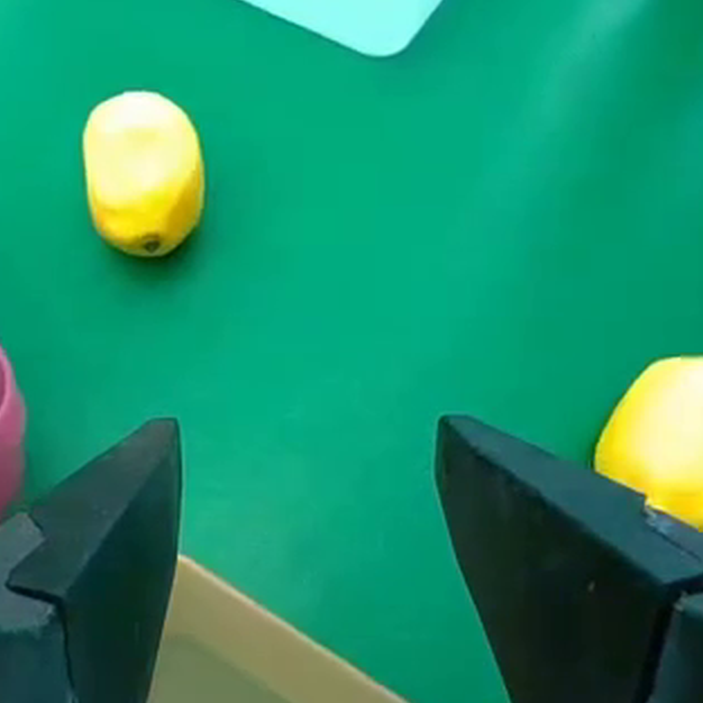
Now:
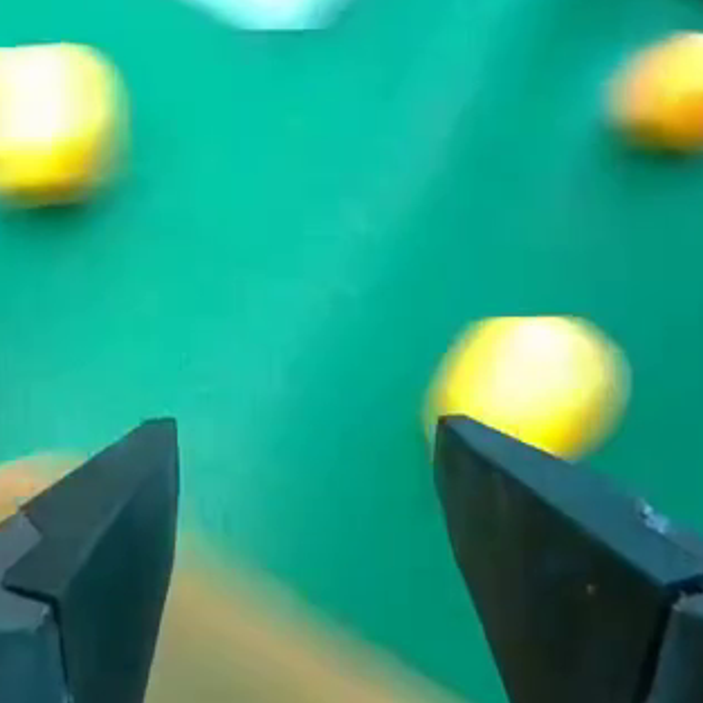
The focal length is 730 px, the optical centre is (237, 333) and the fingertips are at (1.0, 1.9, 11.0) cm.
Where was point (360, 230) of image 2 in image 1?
[480, 265]
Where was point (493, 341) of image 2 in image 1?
[641, 391]
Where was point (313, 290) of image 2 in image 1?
[431, 334]
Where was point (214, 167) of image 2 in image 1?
[324, 203]
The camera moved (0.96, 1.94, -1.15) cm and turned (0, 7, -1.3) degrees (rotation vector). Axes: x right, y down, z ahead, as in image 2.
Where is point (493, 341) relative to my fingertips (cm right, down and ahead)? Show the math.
In image 1: (641, 391)
Lens distortion: small
Corrected for the turn = (641, 391) rotated by (0, -7, 1.3) degrees = (530, 395)
Disparity in y = 395 − 341 = 54 px
Pixels from centre = 395 − 333 = 62 px
Depth = (focal length × move down − pixels from centre × move ahead) ÷ disparity = (730 × 1.94 − 62 × (-1.15)) ÷ 54 = (1416.2 − (-71.3)) ÷ 54 = 1487.5 ÷ 54 = 27.5 cm
Right of the camera = (x − centre x) × depth ÷ focal length = (493 − 237) × 27.5 ÷ 730 = 9.6 cm
Down from the camera = (y − centre y) × depth ÷ focal length = (341 − 333) × 27.5 ÷ 730 = 0.3 cm
From the fingertips = (right, down, depth) − fingertips = (9.6, 0.3, 27.5) − (1.0, 1.9, 11.0) = (8.6, -1.6, 16.5) cm
Is that point where the fingertips would close? no
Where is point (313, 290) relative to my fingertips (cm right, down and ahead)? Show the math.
In image 1: (431, 334)
Lens distortion: small
Corrected for the turn = (431, 334) rotated by (0, -7, 1.3) degrees = (338, 337)
Disparity in y = 337 − 290 = 47 px
Pixels from centre = 337 − 333 = 4 px
Depth = (focal length × move down − pixels from centre × move ahead) ÷ disparity = (730 × 1.94 − 4 × (-1.15)) ÷ 47 = (1416.2 − (-4.6)) ÷ 47 = 1420.8 ÷ 47 = 30.2 cm
Right of the camera = (x − centre x) × depth ÷ focal length = (313 − 237) × 30.2 ÷ 730 = 3.1 cm
Down from the camera = (y − centre y) × depth ÷ focal length = (290 − 333) × 30.2 ÷ 730 = -1.8 cm
From the fingertips = (right, down, depth) − fingertips = (3.1, -1.8, 30.2) − (1.0, 1.9, 11.0) = (2.1, -3.7, 19.2) cm
Is that point where the fingertips would close? no
